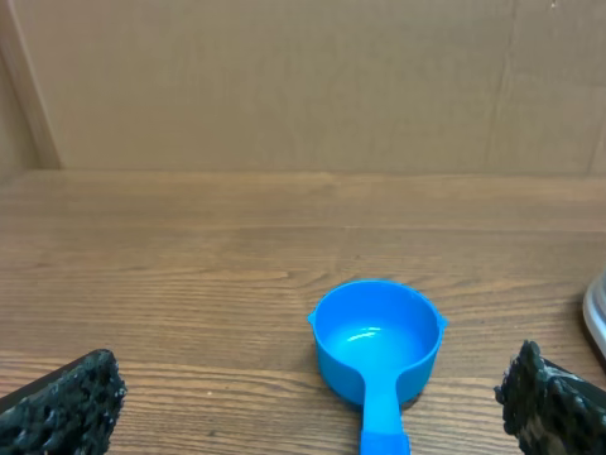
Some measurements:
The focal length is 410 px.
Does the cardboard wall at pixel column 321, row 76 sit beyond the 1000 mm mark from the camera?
No.

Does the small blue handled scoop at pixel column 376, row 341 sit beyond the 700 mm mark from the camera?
No.

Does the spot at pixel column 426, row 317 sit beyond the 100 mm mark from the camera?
Yes.

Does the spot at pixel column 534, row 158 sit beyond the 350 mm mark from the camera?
Yes.

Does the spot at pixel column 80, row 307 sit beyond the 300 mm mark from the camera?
Yes.

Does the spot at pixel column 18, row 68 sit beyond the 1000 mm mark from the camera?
No.

